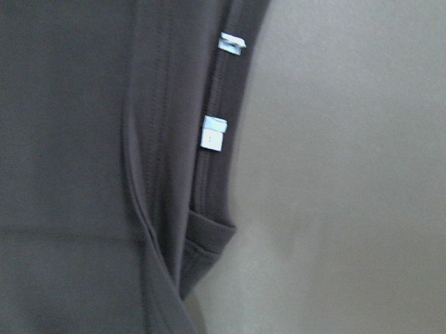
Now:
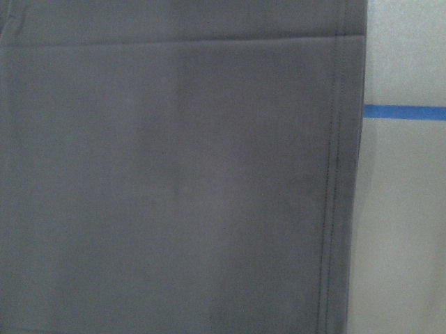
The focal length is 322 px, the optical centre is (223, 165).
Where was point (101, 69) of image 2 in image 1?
out of view
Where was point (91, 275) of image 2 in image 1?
out of view
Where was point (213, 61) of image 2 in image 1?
out of view
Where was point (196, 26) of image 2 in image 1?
out of view
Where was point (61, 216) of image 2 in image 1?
out of view
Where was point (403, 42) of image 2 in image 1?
out of view
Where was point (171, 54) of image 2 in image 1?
out of view
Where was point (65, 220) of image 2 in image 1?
out of view
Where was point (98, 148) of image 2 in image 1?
out of view
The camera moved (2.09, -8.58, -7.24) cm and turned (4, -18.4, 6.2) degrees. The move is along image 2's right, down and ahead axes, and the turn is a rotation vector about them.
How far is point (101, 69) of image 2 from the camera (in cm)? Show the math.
Match in image 1: out of view, so can't triangulate
Depth ≈ 30.0 cm
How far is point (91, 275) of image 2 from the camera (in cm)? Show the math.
Match in image 1: out of view, so can't triangulate
Depth ≈ 30.1 cm
